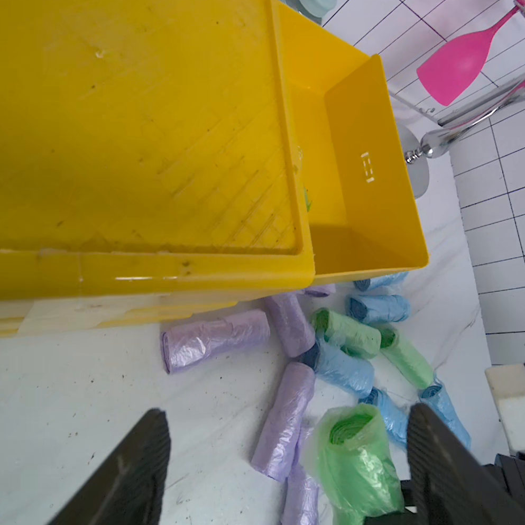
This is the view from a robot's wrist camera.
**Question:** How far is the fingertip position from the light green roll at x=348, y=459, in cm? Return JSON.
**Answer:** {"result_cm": 14.5}

